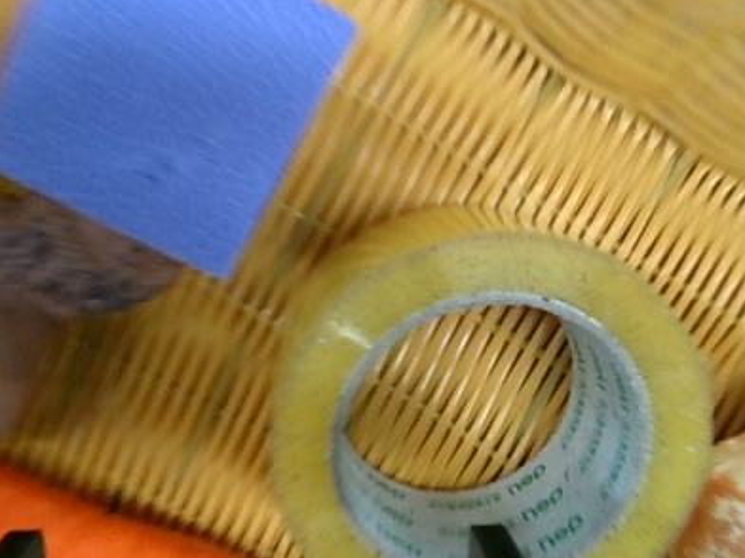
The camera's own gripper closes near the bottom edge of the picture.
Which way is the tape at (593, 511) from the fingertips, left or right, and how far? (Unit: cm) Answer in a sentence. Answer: I need to move sideways to line up with the tape at (593, 511), and the move is 8.9 centimetres right.
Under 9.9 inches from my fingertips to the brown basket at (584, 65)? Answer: yep
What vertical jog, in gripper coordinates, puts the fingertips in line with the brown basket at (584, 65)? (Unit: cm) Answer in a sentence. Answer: The gripper's vertical error to the brown basket at (584, 65), expressed in its own frame, is 11.2 centimetres up.
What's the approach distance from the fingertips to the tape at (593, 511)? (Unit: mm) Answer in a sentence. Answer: In the pointing direction, the distance still to close between the jaws and the tape at (593, 511) is 35 millimetres.
